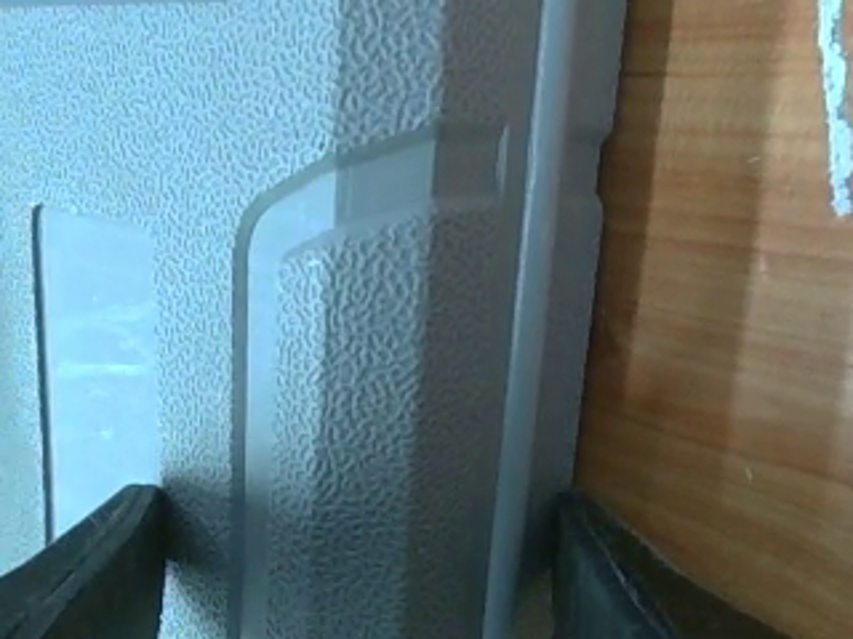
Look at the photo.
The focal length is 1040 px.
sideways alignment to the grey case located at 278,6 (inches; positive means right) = -0.3
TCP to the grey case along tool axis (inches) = 1.0
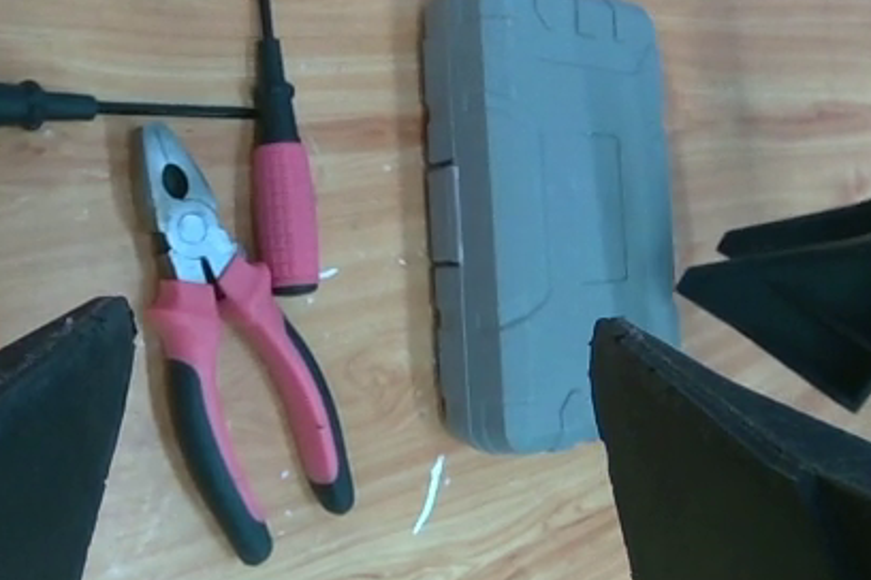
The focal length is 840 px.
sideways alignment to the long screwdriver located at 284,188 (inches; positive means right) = -1.2
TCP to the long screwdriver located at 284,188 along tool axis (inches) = 4.8
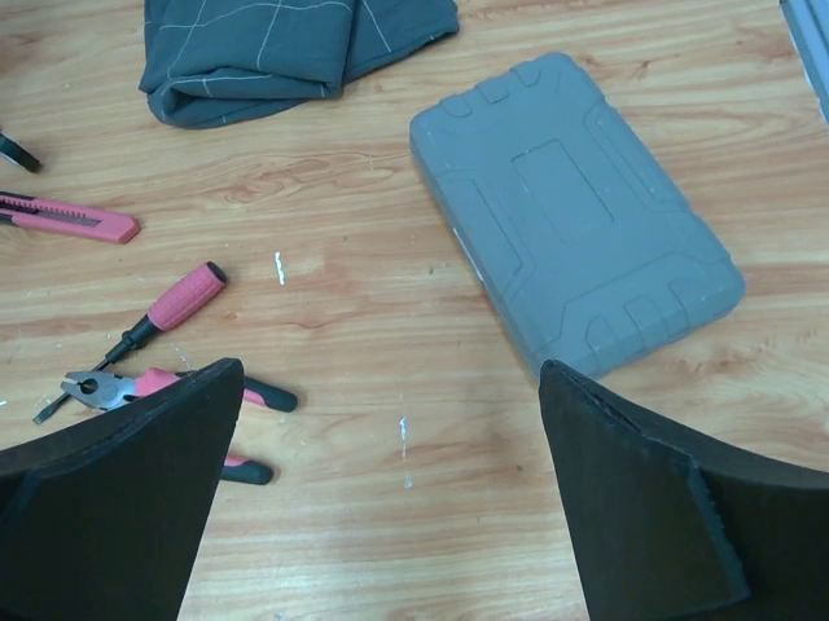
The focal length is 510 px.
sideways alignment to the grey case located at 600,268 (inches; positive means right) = +4.3
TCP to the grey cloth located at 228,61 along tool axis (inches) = 12.1
